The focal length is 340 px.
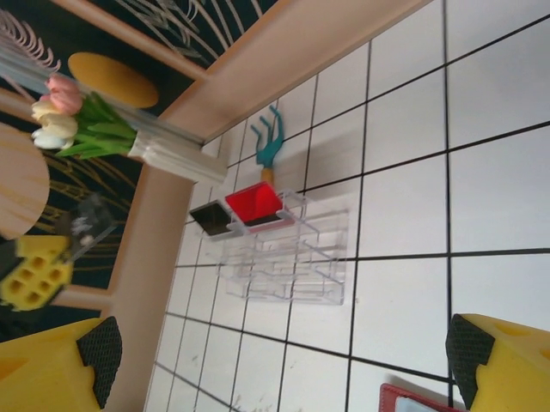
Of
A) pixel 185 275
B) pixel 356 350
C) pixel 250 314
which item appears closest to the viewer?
pixel 356 350

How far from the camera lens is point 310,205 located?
455 millimetres

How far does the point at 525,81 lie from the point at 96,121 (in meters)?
0.553

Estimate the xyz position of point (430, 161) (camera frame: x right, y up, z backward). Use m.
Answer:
(0.153, 0.047, -0.331)

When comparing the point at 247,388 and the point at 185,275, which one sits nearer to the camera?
the point at 247,388

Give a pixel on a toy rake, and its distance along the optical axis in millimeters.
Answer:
(271,142), 579 millimeters

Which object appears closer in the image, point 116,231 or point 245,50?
point 245,50

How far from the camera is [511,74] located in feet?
0.963

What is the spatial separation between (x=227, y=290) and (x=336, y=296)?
0.237m

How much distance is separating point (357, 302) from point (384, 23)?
1.179 feet

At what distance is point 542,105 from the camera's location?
10.54 inches

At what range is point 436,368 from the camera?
0.273m

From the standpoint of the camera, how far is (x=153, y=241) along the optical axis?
0.798 metres

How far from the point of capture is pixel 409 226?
0.330 metres

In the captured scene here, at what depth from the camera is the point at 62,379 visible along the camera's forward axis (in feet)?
0.230

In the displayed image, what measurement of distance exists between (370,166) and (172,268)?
54.5 centimetres

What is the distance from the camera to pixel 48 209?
0.690m

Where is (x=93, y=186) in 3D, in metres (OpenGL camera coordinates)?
(-0.401, 0.051, -0.746)
